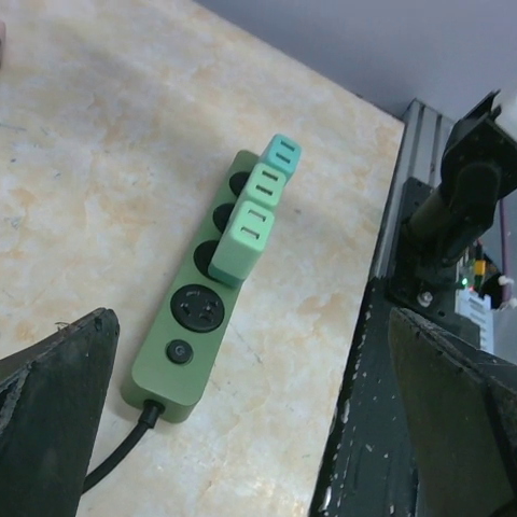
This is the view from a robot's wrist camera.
If we only count the gripper's forward direction, how far is the socket seen at [168, 381] from the fingertips, in millimetres?
Answer: approx. 39 millimeters
Give me the side offset to the socket seen at [168, 381], measured from the fingertips. [millimetres]
Answer: 48 millimeters left
